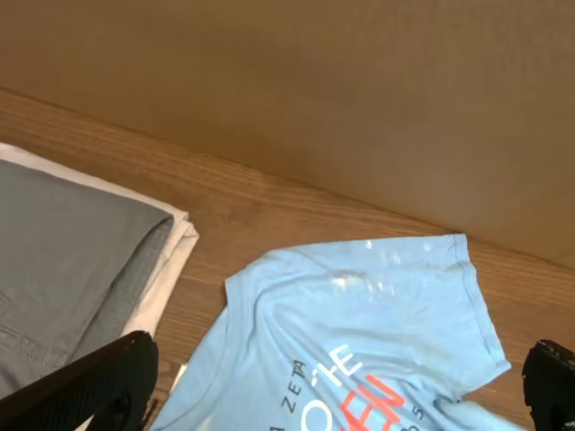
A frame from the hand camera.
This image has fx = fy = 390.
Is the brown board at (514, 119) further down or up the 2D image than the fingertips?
In the 2D image, the brown board at (514, 119) appears further up.
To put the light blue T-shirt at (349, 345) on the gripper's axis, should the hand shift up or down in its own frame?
It's down in the gripper's frame.
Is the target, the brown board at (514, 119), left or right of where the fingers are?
My answer: right.
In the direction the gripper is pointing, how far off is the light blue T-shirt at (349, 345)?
26.2cm or so.
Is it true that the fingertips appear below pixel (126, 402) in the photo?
No.
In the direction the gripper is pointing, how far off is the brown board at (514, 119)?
Still 27.8cm.
